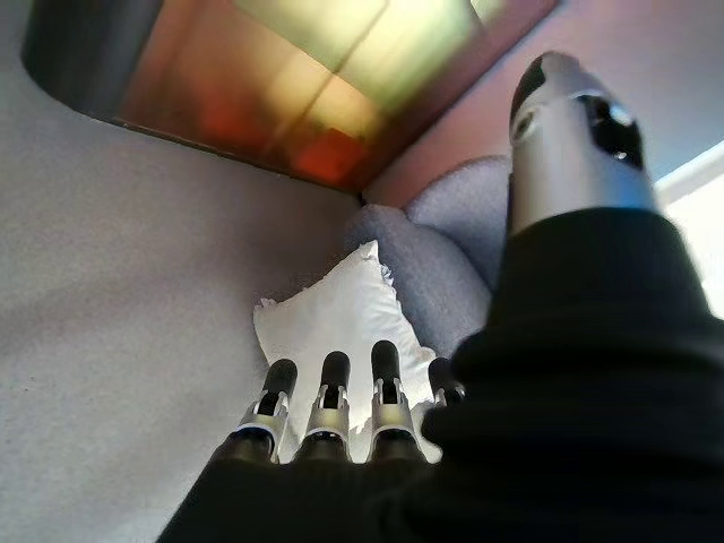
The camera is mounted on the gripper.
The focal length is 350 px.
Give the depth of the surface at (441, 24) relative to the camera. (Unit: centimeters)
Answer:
118.1 cm.
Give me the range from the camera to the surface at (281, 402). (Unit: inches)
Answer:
4.6 in.
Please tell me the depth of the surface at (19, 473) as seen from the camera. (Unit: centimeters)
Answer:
50.0 cm.
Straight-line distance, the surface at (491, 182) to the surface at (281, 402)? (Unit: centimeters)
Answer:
115.7 cm.
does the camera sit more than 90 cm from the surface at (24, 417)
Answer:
Nope.
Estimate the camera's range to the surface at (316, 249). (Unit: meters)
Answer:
1.302 m.
